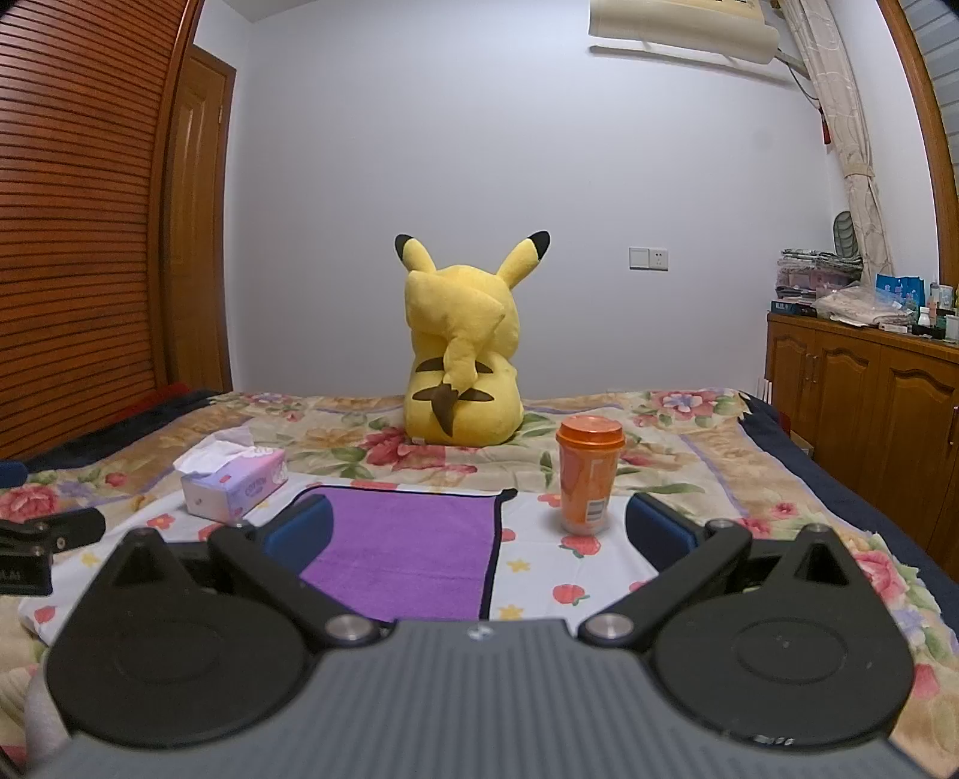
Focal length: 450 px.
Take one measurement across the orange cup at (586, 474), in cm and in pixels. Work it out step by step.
True size ≈ 6.7 cm
Endpoints: (560, 476), (616, 472)
Size in the image = √((616 - 560)² + (476 - 472)²) = 56 px
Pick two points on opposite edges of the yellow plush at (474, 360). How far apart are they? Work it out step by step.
True size ≈ 36.0 cm
Endpoints: (473, 267), (476, 446)
Size in the image = √((476 - 473)² + (446 - 267)²) = 179 px
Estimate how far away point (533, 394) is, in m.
1.908
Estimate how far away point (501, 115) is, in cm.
163.7
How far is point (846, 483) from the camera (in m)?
1.106
